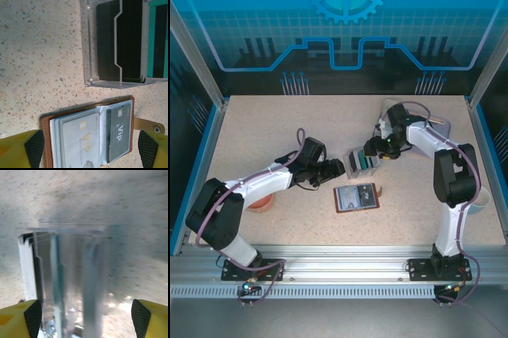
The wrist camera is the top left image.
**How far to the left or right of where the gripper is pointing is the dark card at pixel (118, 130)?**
Right 4 cm.

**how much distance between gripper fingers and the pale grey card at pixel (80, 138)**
9 cm.

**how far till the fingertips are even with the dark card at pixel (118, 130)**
10 cm.

